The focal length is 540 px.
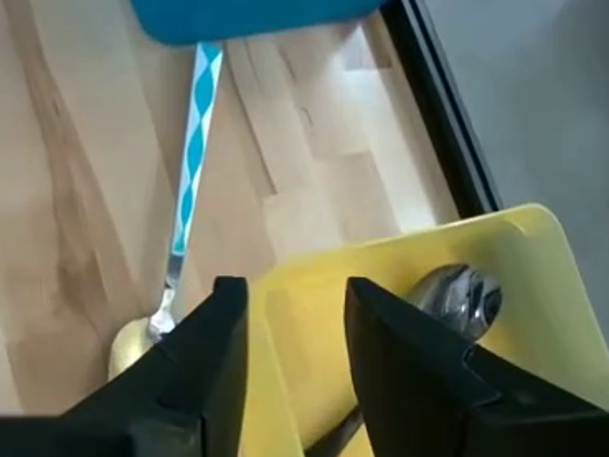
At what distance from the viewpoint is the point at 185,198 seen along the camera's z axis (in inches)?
9.79

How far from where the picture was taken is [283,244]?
0.284 metres

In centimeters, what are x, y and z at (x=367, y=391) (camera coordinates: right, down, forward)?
(1.0, 2.7, 9.2)

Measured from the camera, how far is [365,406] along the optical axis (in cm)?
9.5

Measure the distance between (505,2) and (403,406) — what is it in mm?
2197

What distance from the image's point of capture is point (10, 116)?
0.754 ft

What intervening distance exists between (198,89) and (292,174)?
0.227 ft

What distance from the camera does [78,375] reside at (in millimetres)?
217

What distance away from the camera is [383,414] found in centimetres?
8.5

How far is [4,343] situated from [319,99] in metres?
0.213

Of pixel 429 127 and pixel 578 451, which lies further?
pixel 429 127

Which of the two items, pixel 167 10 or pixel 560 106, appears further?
pixel 560 106

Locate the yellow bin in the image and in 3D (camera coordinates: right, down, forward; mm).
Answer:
(542, 292), at (126, 34, 300)

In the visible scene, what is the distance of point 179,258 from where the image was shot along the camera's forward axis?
9.55 inches

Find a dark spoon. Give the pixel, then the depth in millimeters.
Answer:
[457, 299], 283 millimeters

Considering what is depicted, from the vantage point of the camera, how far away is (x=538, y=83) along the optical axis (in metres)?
1.942

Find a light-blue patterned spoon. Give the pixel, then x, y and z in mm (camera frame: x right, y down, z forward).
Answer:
(192, 169), at (-54, -29, 254)

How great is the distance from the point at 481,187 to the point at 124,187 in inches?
8.72

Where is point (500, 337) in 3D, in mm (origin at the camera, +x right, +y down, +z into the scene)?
(113, 63, 324)

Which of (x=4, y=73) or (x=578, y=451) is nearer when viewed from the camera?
(x=578, y=451)
